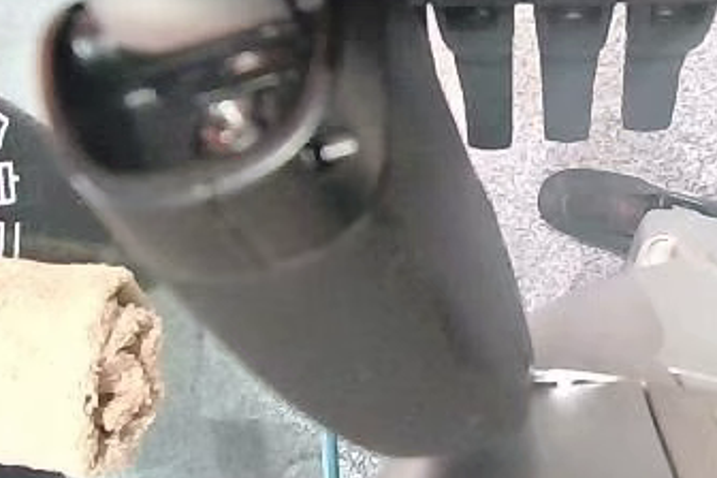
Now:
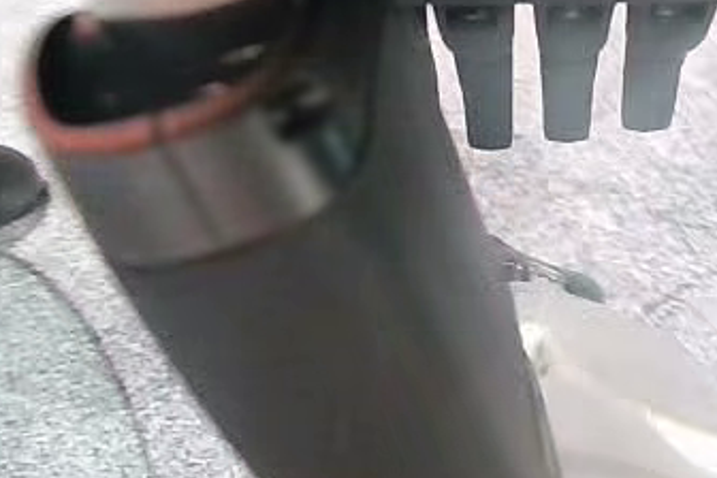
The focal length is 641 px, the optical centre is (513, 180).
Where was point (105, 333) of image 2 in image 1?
hidden
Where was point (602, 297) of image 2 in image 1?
out of view
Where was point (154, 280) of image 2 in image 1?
on the gripper
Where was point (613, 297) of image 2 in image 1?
out of view
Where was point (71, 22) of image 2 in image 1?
on the gripper
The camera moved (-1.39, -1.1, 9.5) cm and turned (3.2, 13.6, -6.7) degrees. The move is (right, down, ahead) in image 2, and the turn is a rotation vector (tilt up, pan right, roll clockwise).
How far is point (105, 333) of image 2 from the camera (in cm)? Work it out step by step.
In image 1: hidden, so can't triangulate
Estimated depth ≈ 52.0 cm
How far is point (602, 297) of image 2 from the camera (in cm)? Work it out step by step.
In image 1: out of view, so can't triangulate
Estimated depth ≈ 54.8 cm
